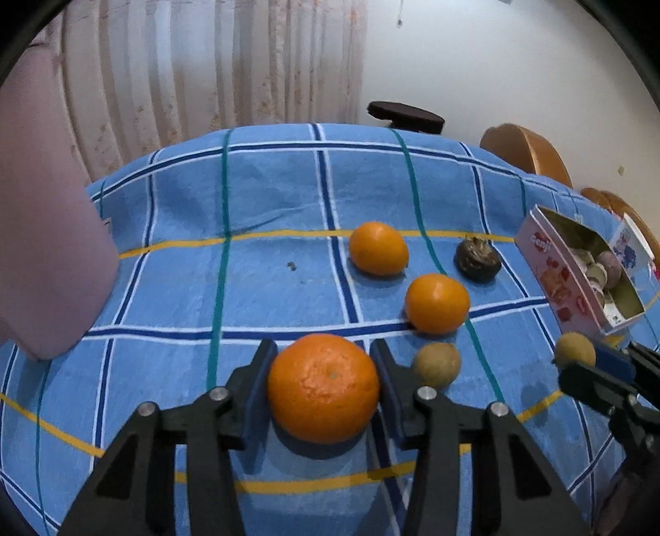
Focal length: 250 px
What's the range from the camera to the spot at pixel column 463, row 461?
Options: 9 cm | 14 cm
9 cm
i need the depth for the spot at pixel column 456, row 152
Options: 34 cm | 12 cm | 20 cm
20 cm
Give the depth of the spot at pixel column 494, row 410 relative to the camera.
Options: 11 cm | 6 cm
6 cm
